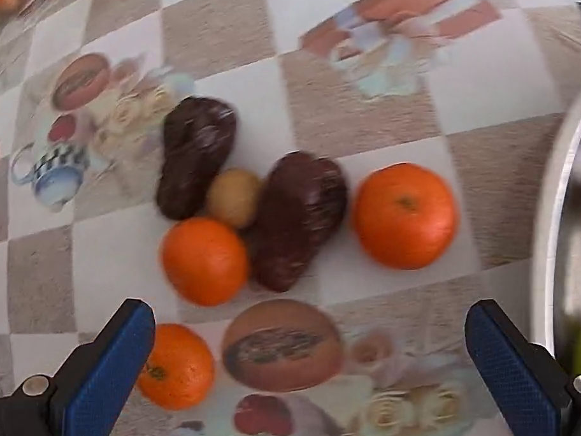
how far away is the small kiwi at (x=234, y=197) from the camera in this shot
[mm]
151mm.
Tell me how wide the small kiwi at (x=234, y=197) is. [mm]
21mm.
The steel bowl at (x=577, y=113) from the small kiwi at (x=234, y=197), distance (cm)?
14.0cm.
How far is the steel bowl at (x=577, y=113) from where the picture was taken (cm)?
12.3cm.
